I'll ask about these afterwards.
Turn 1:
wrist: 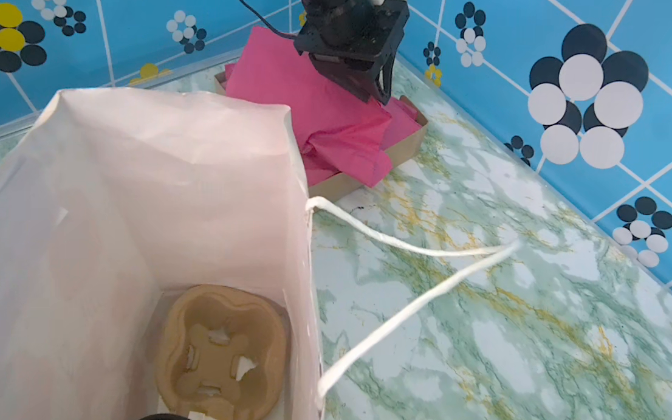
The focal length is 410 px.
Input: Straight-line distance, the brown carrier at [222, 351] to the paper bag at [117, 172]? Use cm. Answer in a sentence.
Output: Measured in 3D, the distance from the brown carrier at [222, 351] to the paper bag at [117, 172] is 20.3 centimeters.
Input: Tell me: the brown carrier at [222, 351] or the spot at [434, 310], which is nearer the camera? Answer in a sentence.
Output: When the brown carrier at [222, 351] and the spot at [434, 310] are compared by distance to the camera, the closer is the brown carrier at [222, 351].
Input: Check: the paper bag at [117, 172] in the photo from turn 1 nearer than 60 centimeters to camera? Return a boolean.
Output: true
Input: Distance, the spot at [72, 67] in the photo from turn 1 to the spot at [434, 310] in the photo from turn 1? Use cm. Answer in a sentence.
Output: The straight-line distance between the spot at [72, 67] in the photo from turn 1 and the spot at [434, 310] in the photo from turn 1 is 57.9 centimeters.
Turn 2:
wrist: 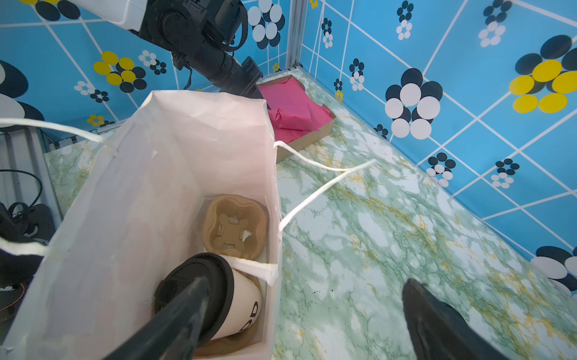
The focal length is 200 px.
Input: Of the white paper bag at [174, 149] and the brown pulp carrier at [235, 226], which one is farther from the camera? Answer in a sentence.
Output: Comparing the brown pulp carrier at [235, 226] with the white paper bag at [174, 149], the object at greater depth is the brown pulp carrier.
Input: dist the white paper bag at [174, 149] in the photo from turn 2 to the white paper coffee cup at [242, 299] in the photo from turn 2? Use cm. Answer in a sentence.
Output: The direct distance between the white paper bag at [174, 149] in the photo from turn 2 and the white paper coffee cup at [242, 299] in the photo from turn 2 works out to 19.4 centimeters.
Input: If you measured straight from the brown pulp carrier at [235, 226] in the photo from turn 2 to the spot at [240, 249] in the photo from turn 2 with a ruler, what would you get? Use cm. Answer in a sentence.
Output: The 3D distance between the brown pulp carrier at [235, 226] in the photo from turn 2 and the spot at [240, 249] in the photo from turn 2 comes to 4.2 centimeters.
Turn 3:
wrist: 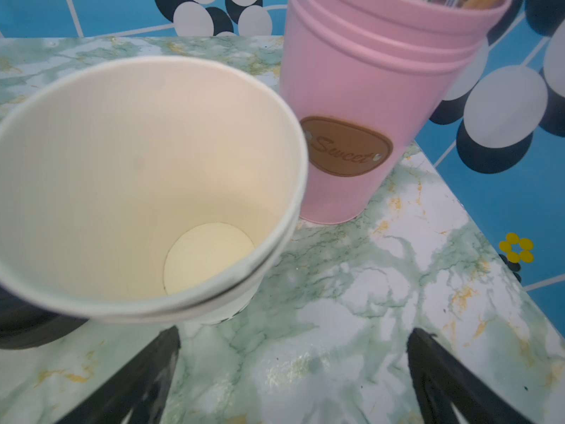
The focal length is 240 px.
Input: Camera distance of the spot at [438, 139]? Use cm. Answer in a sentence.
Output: The spot at [438, 139] lies at roughly 31.7 centimeters from the camera.
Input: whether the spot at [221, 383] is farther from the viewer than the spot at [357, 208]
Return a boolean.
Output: false
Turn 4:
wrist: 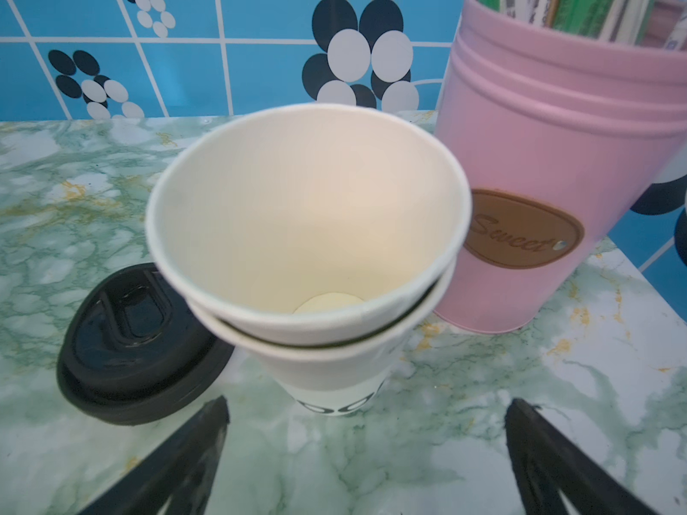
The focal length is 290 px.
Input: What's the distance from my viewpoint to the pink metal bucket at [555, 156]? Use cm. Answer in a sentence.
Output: Relative to the camera, the pink metal bucket at [555, 156] sits at a depth of 9.6 centimeters.
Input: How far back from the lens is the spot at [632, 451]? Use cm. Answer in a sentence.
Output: From where the picture was taken, the spot at [632, 451] is about 14.4 centimeters away.
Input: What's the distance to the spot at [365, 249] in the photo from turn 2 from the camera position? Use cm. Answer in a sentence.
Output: The range from the camera to the spot at [365, 249] in the photo from turn 2 is 41.9 centimeters.
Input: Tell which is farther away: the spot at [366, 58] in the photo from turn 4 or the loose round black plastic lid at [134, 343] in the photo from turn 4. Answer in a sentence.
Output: Out of the spot at [366, 58] in the photo from turn 4 and the loose round black plastic lid at [134, 343] in the photo from turn 4, the one further from the camera is the spot at [366, 58] in the photo from turn 4.
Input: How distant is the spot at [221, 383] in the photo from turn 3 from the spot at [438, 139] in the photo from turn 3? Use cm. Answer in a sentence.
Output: Between the spot at [438, 139] in the photo from turn 3 and the spot at [221, 383] in the photo from turn 3, the distance is 36.1 centimeters.
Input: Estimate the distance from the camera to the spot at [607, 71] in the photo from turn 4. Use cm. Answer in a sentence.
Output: The distance from the camera to the spot at [607, 71] in the photo from turn 4 comes out to 7.6 centimeters.
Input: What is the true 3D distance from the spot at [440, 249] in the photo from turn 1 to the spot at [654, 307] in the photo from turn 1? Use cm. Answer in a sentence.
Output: The direct distance between the spot at [440, 249] in the photo from turn 1 and the spot at [654, 307] in the photo from turn 1 works out to 27.2 centimeters.
